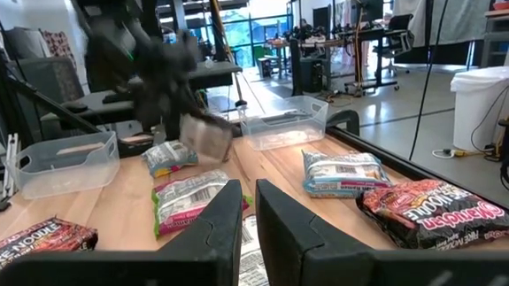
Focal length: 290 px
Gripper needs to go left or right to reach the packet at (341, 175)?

Right

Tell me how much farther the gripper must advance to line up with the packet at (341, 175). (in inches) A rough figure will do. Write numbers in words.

Twelve inches

